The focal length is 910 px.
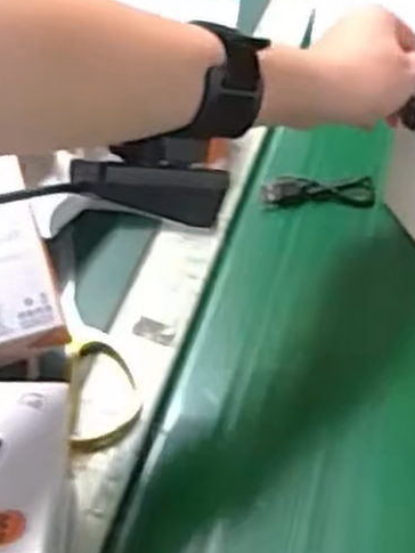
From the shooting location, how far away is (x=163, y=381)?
498 mm

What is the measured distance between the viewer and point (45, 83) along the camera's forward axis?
1.098ft

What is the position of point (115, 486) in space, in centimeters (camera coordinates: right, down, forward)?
(-4.4, 10.1, 45.1)

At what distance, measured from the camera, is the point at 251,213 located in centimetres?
59.4

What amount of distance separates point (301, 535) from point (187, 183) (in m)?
0.27

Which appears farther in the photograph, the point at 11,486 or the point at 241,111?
the point at 241,111

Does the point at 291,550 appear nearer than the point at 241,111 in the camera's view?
No

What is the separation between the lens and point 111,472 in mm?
456

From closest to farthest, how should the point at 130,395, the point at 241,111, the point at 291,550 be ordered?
the point at 241,111, the point at 130,395, the point at 291,550

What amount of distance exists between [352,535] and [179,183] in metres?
0.28

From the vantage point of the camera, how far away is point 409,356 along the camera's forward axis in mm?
572

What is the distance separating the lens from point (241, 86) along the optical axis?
15.51 inches

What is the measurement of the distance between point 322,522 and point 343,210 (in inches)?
7.96

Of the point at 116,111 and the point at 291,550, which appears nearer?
the point at 116,111

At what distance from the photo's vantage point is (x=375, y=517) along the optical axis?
574 millimetres

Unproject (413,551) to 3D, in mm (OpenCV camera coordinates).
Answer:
(128, 171, 566)

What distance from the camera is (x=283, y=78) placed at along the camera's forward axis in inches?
16.27

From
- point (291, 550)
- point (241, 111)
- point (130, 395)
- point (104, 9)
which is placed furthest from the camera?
point (291, 550)

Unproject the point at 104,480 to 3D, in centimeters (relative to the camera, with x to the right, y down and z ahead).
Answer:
(-4.9, 9.9, 45.3)

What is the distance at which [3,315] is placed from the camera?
43.2cm

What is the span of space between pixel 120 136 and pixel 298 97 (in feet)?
0.33

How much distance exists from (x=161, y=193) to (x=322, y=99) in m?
0.09

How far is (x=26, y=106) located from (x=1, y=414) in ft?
0.44
